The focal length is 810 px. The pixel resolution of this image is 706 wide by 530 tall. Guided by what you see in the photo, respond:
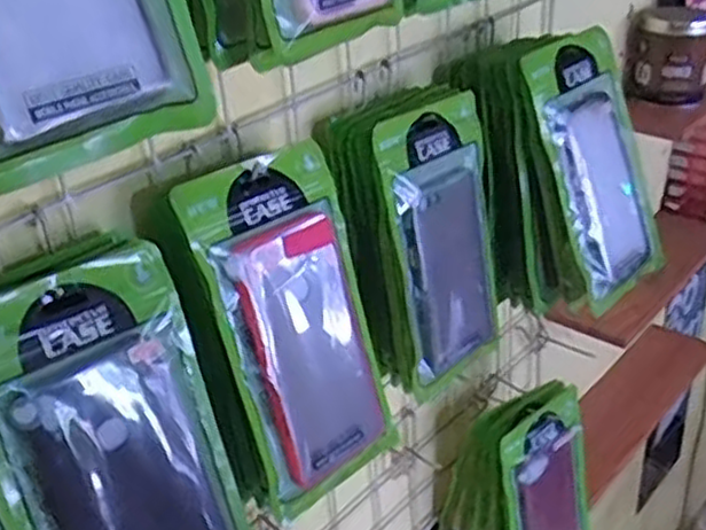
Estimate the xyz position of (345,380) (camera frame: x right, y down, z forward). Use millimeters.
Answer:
(-5, 73, 515)

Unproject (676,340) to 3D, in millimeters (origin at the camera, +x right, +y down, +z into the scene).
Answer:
(495, 115, 1262)

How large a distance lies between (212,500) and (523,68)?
14.60 inches

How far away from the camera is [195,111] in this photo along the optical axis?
33.3 cm

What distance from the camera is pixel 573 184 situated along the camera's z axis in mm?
627

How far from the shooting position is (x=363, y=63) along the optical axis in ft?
1.901

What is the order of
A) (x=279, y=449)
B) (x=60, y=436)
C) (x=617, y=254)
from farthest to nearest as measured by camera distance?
(x=617, y=254)
(x=279, y=449)
(x=60, y=436)

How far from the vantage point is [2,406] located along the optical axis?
366 mm

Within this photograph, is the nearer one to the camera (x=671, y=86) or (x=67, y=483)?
(x=67, y=483)

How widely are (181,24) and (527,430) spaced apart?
1.912 feet

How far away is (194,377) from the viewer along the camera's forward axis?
1.412ft

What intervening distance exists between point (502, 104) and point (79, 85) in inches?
15.27

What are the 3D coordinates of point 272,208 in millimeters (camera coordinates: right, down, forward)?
(-48, -33, 477)

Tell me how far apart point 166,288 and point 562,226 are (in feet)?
1.130

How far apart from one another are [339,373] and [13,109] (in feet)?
0.929

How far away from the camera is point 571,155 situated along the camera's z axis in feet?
2.034

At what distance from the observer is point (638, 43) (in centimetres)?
88.5

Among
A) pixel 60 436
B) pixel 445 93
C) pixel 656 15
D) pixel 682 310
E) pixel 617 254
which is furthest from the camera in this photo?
pixel 682 310

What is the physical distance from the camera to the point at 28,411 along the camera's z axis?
14.63 inches

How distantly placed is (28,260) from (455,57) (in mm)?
392

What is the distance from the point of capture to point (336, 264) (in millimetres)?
509

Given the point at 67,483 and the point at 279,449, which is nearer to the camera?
the point at 67,483

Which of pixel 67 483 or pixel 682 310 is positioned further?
pixel 682 310
